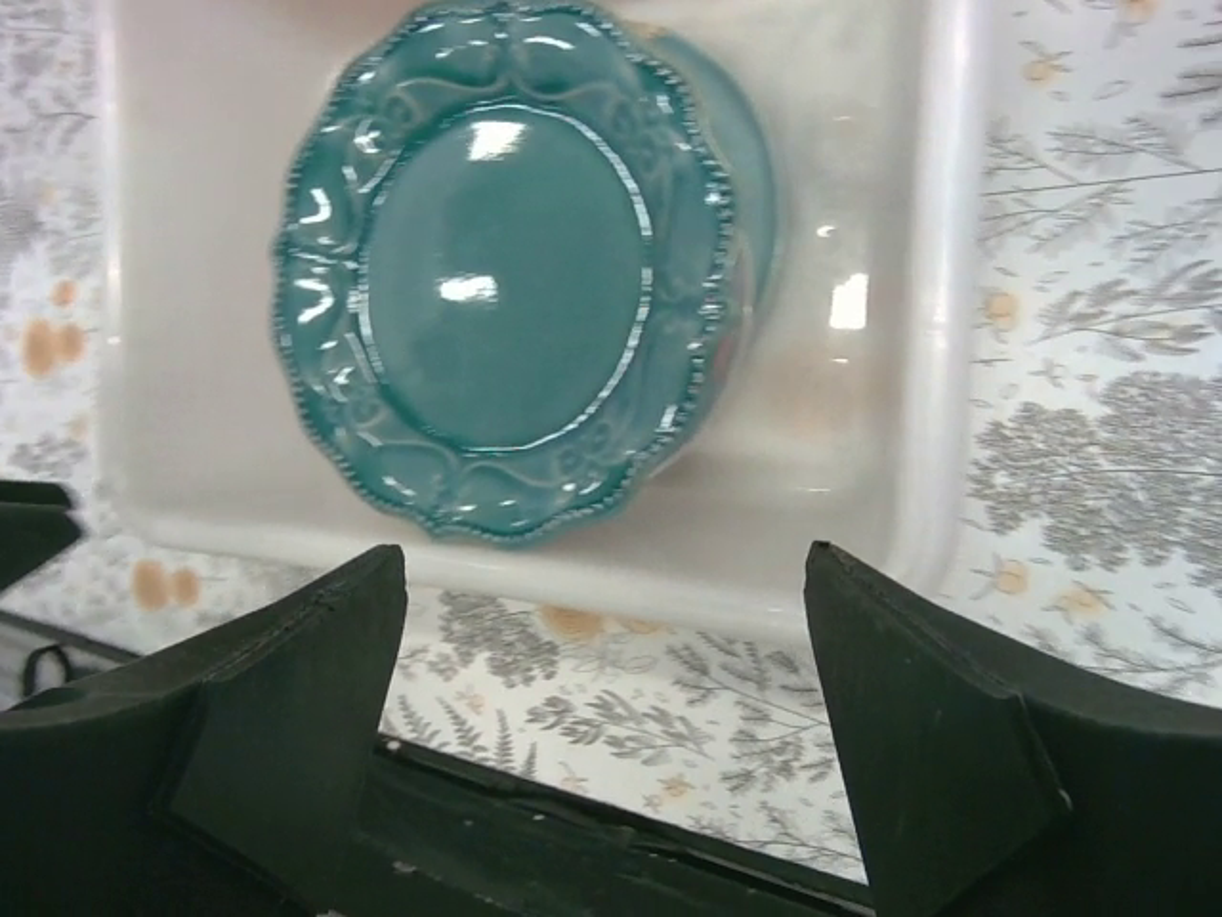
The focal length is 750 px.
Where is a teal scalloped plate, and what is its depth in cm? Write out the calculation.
Location: (524, 266)
Edge pixels: (374, 505), (640, 43)
Apparent size = √((640 - 374)² + (505 - 43)²) = 533 px
Real size ≈ 19.7 cm
Distance from the camera = focal length · real size / apparent size = 750 · 19.7 / 533 = 27.7 cm
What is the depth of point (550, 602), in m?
0.278
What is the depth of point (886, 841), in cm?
10.6
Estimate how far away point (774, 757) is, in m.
0.374
